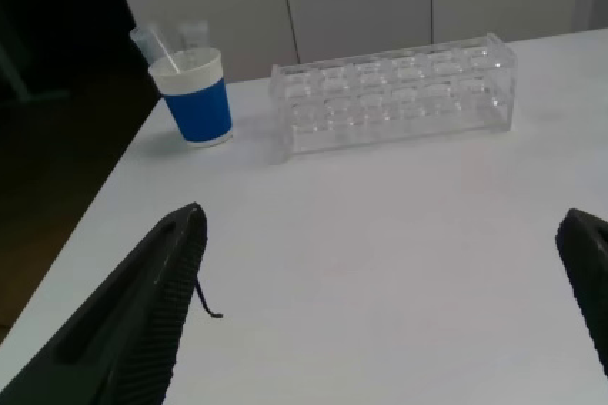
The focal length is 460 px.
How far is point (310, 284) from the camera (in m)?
0.345
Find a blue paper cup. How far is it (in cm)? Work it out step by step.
Pixel: (193, 87)
Endpoints: (182, 53), (205, 146)
Apparent size = sqrt((205 - 182)^2 + (146 - 53)^2) = 96 px
True size ≈ 10.1 cm
Depth = focal length * true size / apparent size = 460 * 10.1 / 96 = 48.4 cm
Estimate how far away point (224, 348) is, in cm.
31.1
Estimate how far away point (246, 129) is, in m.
0.547
